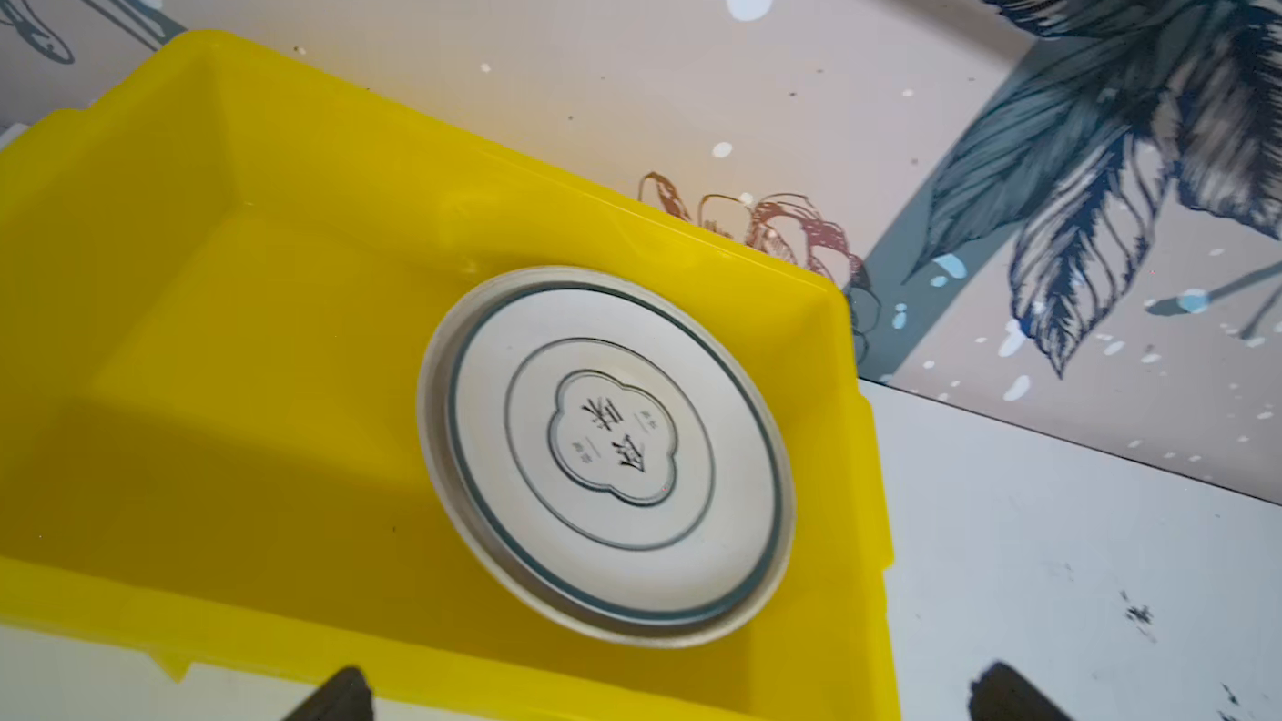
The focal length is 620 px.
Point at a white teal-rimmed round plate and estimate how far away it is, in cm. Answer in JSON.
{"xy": [597, 431], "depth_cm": 30.5}
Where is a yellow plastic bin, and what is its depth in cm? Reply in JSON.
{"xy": [112, 439], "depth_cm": 26.7}
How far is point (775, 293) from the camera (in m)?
0.376
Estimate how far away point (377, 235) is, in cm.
36.3
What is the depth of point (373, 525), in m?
0.288
